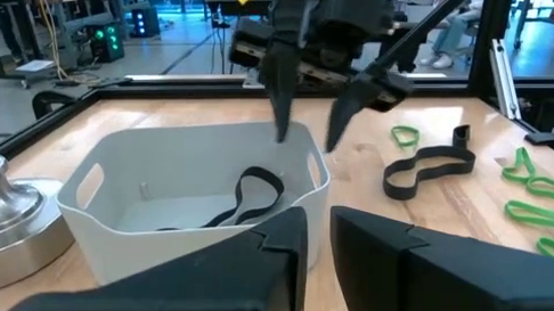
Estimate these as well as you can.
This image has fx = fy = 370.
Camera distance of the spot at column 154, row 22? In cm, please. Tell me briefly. It's roughly 430.9 centimetres from the lens.
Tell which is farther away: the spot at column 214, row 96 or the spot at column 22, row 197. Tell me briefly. The spot at column 214, row 96, by depth.
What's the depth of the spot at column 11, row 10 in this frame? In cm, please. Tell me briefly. Approximately 350.2 centimetres.
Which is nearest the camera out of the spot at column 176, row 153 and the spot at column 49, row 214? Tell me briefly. The nearer one is the spot at column 49, row 214.
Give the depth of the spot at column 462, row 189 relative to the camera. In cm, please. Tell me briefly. That's 39.8 centimetres.
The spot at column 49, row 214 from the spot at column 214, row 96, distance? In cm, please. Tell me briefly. It comes to 42.0 centimetres.
